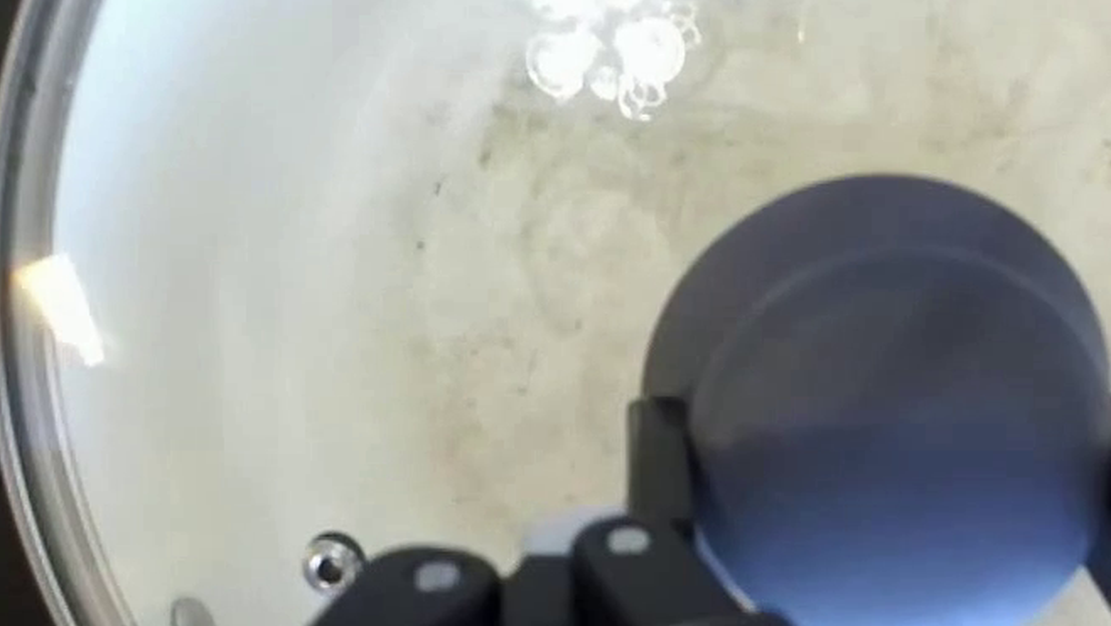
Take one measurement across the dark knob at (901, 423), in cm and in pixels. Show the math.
Real size ≈ 6.3 cm
Edges: (696, 264), (1083, 563)
Apparent size = √((1083 − 696)² + (563 − 264)²) = 489 px
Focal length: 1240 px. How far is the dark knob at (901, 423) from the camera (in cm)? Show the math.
Depth = focal length × real size / apparent size = 1240 × 6.3 / 489 = 16.0 cm
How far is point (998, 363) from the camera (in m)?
0.15
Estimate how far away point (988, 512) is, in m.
0.15
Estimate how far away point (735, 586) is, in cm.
15.6
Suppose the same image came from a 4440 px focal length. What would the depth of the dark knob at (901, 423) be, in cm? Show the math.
Depth = focal length × real size / apparent size = 4440 × 6.3 / 489 = 57.2 cm
